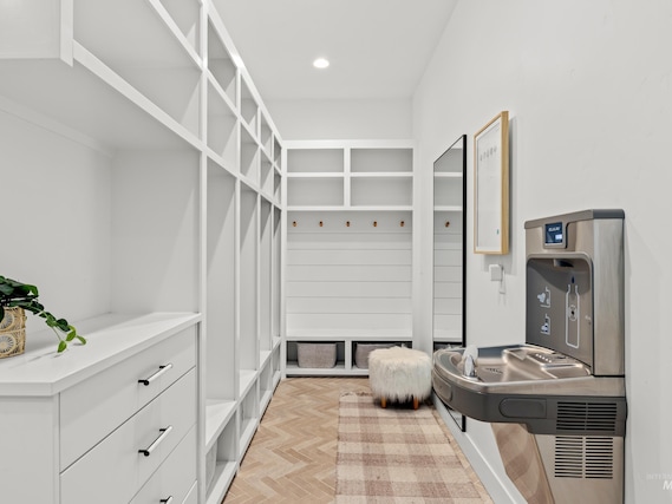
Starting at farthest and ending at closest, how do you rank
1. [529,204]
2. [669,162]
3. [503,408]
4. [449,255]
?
[449,255] → [529,204] → [503,408] → [669,162]

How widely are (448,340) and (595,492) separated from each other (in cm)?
195

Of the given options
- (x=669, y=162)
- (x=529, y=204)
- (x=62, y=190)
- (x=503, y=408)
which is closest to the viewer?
(x=669, y=162)

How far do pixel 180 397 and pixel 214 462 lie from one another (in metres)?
0.85

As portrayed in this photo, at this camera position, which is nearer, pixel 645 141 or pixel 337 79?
pixel 645 141

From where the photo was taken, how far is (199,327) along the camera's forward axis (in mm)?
1929

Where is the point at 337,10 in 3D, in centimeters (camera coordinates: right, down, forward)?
(1, -169, 311)

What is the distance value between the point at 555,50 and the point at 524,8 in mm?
414

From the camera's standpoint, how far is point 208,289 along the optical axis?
2565mm

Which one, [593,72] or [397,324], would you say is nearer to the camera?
[593,72]

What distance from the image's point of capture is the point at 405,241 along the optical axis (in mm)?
4805

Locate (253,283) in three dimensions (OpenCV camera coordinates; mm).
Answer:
(-599, 231, 3208)

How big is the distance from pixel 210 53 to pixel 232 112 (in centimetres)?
33

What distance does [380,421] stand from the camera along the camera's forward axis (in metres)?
3.37

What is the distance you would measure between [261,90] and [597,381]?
4151 mm

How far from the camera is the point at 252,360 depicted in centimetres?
318

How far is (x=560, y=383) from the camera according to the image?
1375 mm

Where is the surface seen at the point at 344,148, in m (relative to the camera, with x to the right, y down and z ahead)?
(0.08, -1.06, 4.54)

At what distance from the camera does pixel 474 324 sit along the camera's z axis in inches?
108

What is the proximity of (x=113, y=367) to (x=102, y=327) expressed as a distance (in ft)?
1.46

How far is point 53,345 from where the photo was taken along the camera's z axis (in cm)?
133

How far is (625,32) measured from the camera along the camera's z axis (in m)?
1.29

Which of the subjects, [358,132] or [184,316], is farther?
[358,132]
